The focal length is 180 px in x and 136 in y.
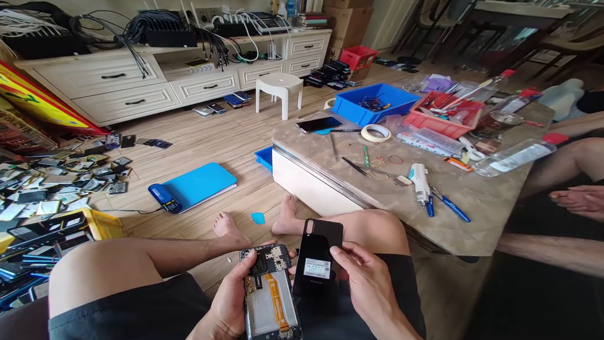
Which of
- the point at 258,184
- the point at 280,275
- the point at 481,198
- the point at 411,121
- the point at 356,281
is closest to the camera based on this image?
the point at 356,281

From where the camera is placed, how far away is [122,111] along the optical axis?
1.010m

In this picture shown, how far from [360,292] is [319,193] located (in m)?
0.395

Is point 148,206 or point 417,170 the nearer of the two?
point 417,170

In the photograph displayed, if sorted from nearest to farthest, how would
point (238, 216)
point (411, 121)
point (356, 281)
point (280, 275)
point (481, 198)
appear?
point (356, 281), point (280, 275), point (481, 198), point (411, 121), point (238, 216)

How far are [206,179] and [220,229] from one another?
1.203 feet

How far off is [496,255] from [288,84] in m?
1.680

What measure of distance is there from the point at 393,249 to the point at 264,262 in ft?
0.799

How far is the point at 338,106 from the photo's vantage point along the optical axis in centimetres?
72.2

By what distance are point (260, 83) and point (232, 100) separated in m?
0.347

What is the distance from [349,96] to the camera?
761 mm

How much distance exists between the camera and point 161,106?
3.735 ft

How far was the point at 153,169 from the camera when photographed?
92.7cm

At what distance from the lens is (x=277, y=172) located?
789 mm

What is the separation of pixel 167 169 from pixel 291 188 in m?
0.720

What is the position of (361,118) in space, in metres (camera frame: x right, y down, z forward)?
(0.211, -0.245, 0.682)

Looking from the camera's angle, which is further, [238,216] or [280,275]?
[238,216]

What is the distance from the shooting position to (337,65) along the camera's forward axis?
1808 millimetres

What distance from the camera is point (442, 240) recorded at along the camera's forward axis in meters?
0.426

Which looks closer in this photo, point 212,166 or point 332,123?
point 332,123

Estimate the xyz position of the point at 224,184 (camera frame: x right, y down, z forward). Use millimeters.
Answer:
(-404, 101, 881)

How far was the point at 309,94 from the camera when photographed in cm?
173.4

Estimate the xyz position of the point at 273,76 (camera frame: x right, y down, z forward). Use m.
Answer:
(-0.201, -0.836, 1.222)
